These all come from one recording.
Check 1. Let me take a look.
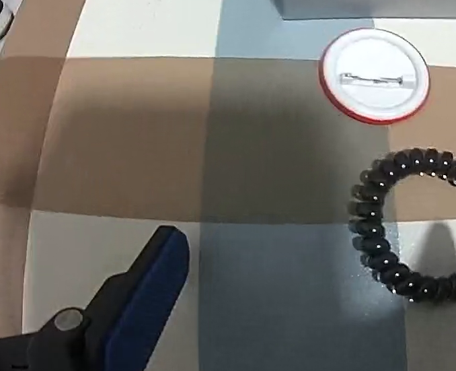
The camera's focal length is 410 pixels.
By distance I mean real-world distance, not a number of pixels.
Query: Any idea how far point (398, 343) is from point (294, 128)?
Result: 0.080 meters
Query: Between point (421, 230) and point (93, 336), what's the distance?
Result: 0.104 meters
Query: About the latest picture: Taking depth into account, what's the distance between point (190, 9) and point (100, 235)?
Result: 0.096 meters
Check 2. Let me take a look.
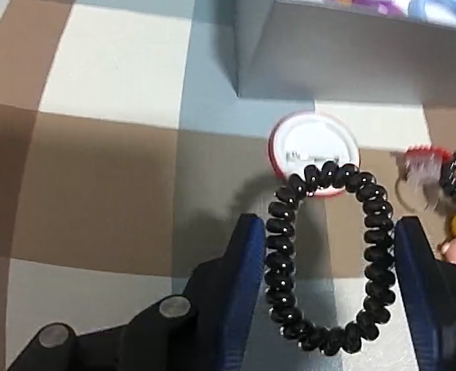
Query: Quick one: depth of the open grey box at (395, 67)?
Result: 0.171 meters
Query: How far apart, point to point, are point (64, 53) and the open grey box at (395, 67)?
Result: 0.156 meters
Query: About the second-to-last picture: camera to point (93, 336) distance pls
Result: 0.076 meters
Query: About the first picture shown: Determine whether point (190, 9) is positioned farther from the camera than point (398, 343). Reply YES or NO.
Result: YES
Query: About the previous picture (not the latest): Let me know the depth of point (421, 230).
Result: 0.126 meters
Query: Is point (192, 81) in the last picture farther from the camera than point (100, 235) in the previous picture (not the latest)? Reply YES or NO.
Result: YES
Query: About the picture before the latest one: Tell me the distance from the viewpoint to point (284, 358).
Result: 0.119 meters
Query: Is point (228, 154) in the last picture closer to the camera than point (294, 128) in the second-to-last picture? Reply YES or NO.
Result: NO
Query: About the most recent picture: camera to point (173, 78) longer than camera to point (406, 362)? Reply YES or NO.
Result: YES
